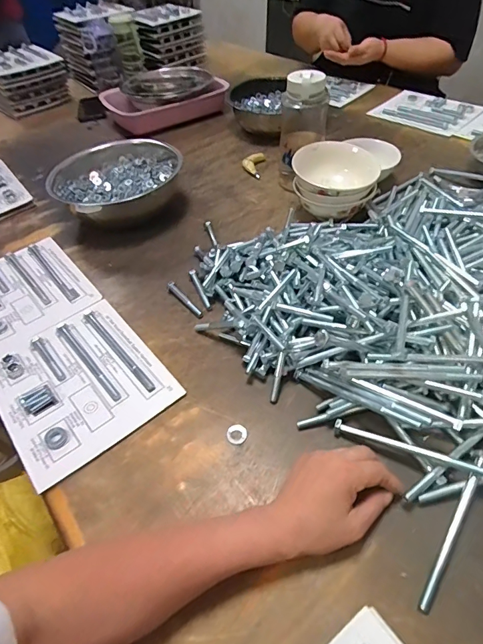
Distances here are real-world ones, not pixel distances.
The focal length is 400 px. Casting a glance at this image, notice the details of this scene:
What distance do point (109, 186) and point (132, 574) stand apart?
746 millimetres

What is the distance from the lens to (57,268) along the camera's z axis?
2.252ft

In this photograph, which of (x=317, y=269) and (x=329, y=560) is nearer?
(x=329, y=560)

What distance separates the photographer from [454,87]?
6.489ft

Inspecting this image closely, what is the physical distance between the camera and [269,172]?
0.889 metres

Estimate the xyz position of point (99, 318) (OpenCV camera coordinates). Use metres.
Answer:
(-0.213, -0.006, 0.594)

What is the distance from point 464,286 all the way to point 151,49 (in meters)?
1.452

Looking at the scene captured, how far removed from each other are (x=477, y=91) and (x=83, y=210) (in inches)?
81.03

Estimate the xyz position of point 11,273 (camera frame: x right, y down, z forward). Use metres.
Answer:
(-0.400, -0.084, 0.685)

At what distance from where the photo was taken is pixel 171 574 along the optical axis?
0.312 metres

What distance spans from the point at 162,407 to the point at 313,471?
202mm

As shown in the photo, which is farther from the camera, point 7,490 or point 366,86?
point 366,86

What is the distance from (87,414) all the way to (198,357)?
0.156 m

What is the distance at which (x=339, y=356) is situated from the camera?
49.0 centimetres

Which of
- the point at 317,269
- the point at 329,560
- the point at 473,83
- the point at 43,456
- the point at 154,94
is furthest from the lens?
the point at 473,83

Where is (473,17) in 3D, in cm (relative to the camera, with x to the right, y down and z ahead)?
(69.1, -90.7, 117.5)

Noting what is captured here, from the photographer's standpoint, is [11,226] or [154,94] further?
[154,94]

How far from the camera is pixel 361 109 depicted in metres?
1.106

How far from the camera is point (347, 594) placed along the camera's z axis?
0.358 m

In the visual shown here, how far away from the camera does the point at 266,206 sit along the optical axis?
79.8 cm

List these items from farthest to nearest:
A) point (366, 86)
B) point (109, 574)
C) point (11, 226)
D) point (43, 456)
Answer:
1. point (366, 86)
2. point (11, 226)
3. point (43, 456)
4. point (109, 574)

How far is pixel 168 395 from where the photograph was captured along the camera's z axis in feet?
1.625

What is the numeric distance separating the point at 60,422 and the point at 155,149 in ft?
2.013
